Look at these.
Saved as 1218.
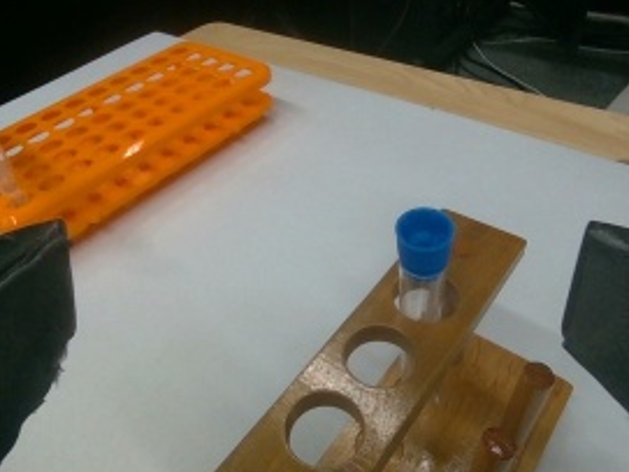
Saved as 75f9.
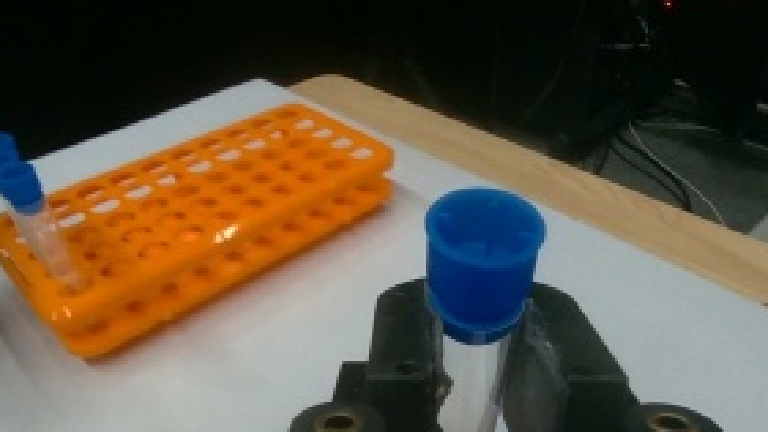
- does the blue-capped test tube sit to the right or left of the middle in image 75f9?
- left
